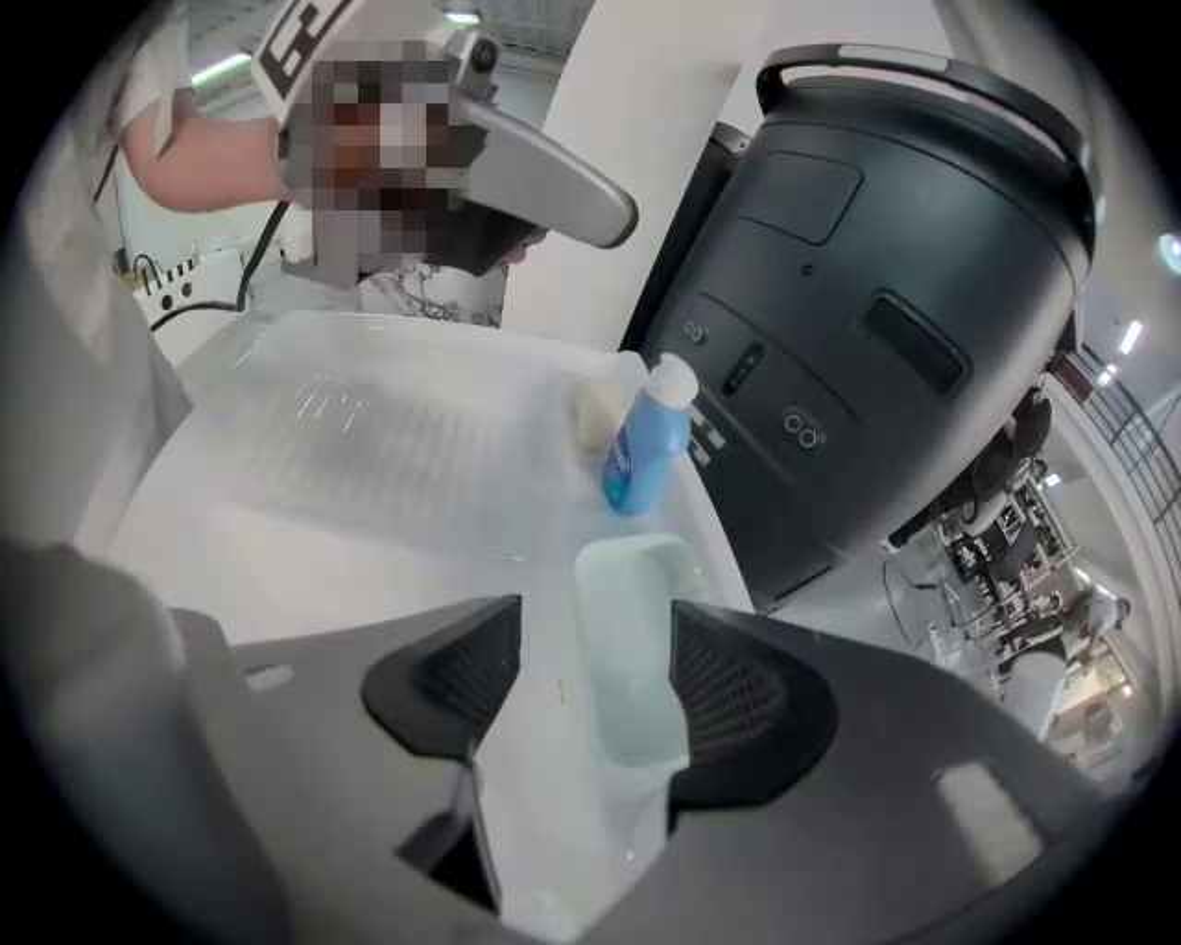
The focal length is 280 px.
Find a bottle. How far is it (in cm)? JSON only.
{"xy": [654, 434], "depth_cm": 16.1}
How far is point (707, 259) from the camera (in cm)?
37.2
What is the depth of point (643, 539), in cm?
18.0
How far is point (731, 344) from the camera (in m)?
0.364
